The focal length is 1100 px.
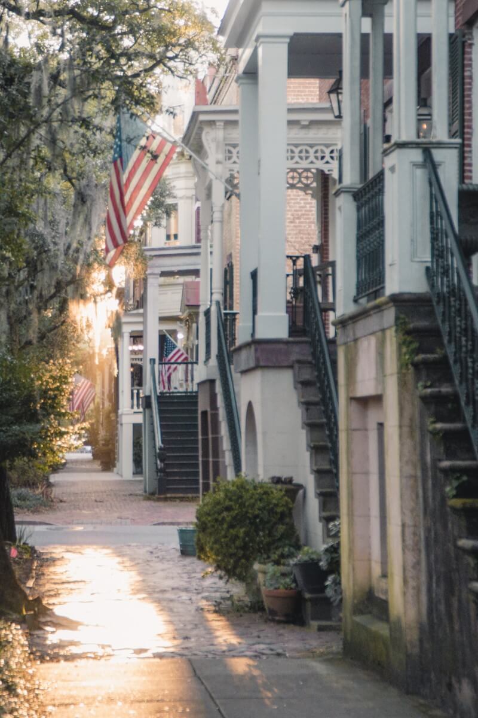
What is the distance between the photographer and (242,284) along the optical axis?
14.0 metres

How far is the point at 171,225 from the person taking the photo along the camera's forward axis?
47312 mm

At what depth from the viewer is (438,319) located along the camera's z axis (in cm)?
715

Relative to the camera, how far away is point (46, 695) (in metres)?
7.29

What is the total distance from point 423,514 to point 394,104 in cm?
290

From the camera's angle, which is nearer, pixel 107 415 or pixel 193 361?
pixel 193 361

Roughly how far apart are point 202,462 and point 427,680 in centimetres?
1270

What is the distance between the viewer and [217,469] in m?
17.8

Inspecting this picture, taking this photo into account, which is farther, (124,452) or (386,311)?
(124,452)

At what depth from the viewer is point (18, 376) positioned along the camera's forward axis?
15.0 metres

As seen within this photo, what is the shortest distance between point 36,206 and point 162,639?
13.3 meters

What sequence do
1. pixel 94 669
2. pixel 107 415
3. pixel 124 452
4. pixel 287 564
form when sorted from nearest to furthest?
1. pixel 94 669
2. pixel 287 564
3. pixel 124 452
4. pixel 107 415

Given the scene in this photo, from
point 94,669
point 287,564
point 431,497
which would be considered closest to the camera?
point 431,497

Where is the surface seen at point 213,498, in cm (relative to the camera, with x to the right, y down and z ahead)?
(-27, 143, 1138)

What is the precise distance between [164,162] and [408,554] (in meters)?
8.91

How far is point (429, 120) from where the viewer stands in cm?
1174

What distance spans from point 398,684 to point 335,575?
2.67 m

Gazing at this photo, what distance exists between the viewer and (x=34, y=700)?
702 cm

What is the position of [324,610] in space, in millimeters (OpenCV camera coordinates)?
(789, 2322, 10227)

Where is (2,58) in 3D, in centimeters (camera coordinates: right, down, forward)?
(-265, -337, 1238)

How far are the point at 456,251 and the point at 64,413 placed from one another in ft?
31.1

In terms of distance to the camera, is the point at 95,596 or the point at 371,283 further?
the point at 95,596

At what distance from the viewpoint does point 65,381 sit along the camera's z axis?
50.8 feet
